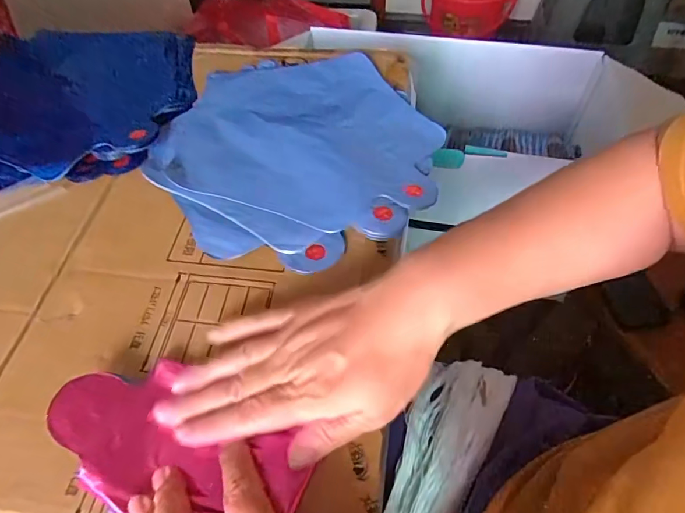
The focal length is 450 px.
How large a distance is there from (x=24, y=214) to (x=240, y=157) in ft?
0.604

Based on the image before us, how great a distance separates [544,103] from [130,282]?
66.2cm

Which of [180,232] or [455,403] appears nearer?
[180,232]

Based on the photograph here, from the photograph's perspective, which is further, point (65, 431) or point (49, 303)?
point (49, 303)

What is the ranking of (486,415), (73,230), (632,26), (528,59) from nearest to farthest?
1. (73,230)
2. (486,415)
3. (528,59)
4. (632,26)

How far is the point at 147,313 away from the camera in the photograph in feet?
1.039

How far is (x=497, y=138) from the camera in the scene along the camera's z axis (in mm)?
758

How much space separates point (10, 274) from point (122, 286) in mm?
87

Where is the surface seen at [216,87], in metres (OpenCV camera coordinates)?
(-0.129, -0.174, 0.466)

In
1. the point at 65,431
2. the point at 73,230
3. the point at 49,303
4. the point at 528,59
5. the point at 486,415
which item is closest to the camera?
the point at 65,431

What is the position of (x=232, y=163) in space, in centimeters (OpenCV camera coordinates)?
(-9.6, -8.1, 39.6)

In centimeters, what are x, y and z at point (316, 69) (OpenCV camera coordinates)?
(-2.8, -20.0, 48.5)

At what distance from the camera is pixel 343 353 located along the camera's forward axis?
9.79 inches

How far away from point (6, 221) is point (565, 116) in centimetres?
74.5

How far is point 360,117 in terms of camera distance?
433 millimetres

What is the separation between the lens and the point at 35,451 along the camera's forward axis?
265 mm

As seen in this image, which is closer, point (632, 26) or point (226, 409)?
point (226, 409)

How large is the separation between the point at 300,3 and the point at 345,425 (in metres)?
1.070

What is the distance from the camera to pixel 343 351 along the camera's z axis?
24.9 cm

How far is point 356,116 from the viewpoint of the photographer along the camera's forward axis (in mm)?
434

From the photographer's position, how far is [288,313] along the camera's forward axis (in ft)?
0.944

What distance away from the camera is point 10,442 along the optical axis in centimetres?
26.9

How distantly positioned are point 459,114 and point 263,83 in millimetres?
399
